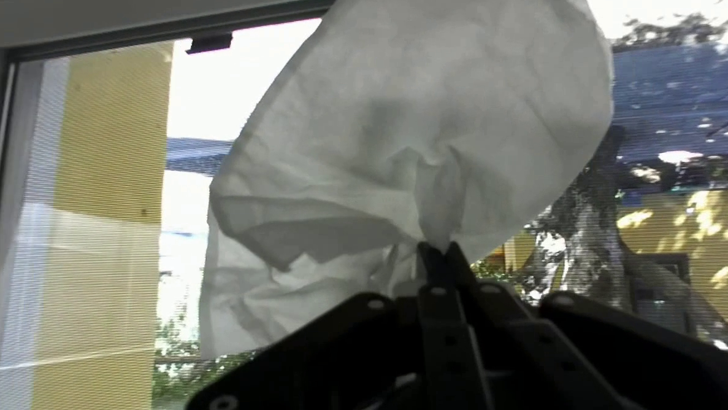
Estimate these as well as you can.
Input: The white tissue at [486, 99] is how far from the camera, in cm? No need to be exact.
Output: 16
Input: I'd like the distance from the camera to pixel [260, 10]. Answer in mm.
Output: 235
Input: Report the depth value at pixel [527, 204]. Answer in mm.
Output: 161
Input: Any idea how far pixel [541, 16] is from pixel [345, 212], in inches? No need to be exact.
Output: 4
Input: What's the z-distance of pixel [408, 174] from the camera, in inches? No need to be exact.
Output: 6
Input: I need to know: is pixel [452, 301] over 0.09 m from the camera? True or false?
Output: True
